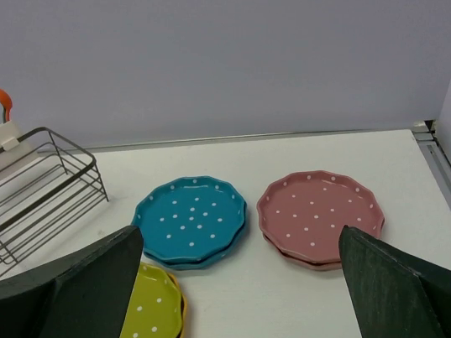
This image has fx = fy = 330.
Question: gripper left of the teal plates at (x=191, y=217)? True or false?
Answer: false

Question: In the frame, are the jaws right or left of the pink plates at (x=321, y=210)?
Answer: left

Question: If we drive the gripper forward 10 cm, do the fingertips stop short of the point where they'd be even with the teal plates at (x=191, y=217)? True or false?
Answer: true

